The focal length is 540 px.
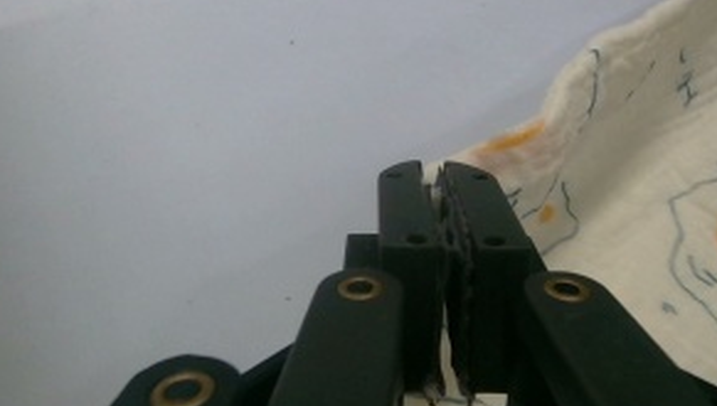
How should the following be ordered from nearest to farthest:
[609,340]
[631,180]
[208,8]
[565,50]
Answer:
[609,340] → [631,180] → [565,50] → [208,8]

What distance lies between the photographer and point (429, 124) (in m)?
0.21

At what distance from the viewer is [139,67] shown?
0.24m

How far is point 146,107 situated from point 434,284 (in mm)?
175

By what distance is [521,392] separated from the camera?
0.08 m

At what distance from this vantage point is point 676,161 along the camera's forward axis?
0.18m

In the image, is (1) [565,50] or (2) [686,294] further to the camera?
(1) [565,50]

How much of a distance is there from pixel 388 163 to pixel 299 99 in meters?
0.05

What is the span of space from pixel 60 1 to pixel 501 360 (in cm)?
28.0

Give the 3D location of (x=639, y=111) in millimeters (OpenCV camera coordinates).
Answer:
(98, -32, 180)

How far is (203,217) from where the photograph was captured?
0.607ft

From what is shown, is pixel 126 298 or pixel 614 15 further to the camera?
pixel 614 15

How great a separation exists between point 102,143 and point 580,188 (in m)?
0.17

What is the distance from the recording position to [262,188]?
19.1 cm

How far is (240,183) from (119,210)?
41 mm

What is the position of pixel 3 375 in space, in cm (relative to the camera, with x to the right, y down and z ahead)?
(-9.8, 4.8, 15.4)

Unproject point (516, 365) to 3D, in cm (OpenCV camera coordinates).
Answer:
(2.4, 2.4, 7.7)

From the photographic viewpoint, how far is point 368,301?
0.07 m

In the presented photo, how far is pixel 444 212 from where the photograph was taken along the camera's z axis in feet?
0.34

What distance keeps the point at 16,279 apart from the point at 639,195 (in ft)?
0.67

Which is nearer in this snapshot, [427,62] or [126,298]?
[126,298]

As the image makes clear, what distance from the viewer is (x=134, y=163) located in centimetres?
20.2

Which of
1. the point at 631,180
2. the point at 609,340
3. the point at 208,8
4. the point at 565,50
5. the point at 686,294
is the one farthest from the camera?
the point at 208,8
